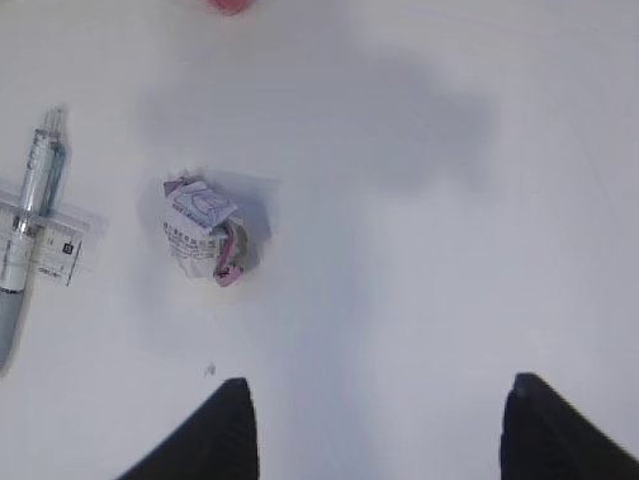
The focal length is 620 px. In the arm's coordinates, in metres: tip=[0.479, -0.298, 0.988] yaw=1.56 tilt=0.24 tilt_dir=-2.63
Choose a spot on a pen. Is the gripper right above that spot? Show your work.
Pen: at (46, 156)
Where the gripper would land: (414, 231)
Error right in the image ≈ -0.186 m
Error up in the image ≈ 0.034 m
Image right, in the arm's axes = (cos(yaw), sin(yaw)) = (cos(1.56), sin(1.56)) = (0.011, 1.000)
Image up, in the arm's axes = (-sin(yaw), cos(yaw)) = (-1.000, 0.011)
Move = error right * image right + error up * image up = -0.186 * (0.011, 1.000) + 0.034 * (-1.000, 0.011) = (-0.036, -0.186) m
Goal = tip + move = (0.479, -0.298) + (-0.036, -0.186) = (0.443, -0.484) m
Length of the move = sqrt((-0.036)^2 + (-0.186)^2) = 0.189 m
Lined up (within 0.02 m)? 0.189 >= 0.02, so no
